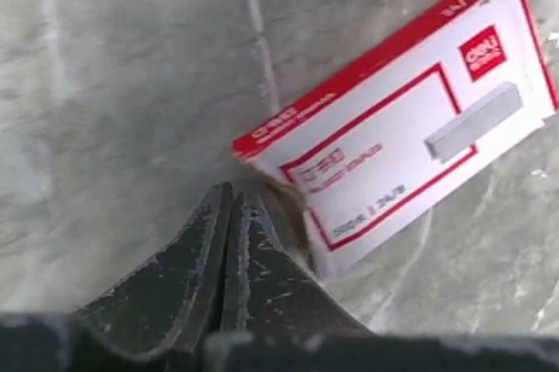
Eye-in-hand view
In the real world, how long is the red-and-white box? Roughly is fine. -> 65 mm.
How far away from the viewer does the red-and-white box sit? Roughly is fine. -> 152 mm.
